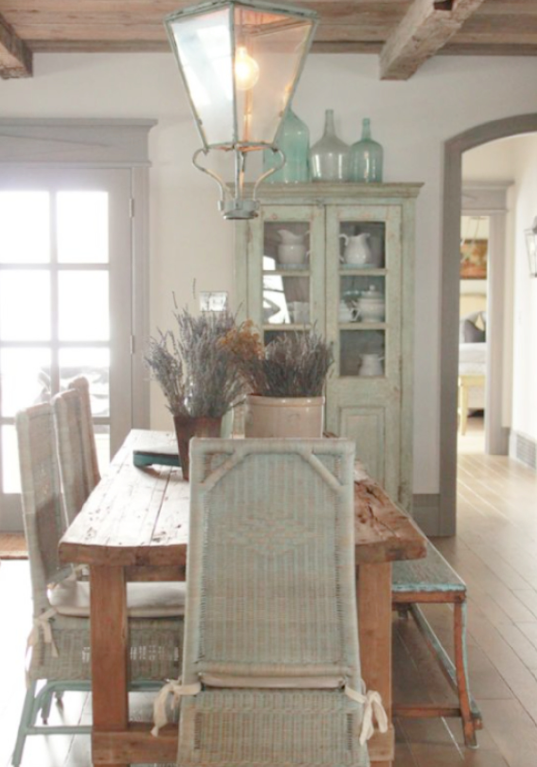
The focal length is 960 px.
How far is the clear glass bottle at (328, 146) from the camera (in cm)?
515.6
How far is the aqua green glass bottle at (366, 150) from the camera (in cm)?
521.1
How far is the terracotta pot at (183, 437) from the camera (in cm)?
291.4
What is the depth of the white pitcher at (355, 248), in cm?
507.4
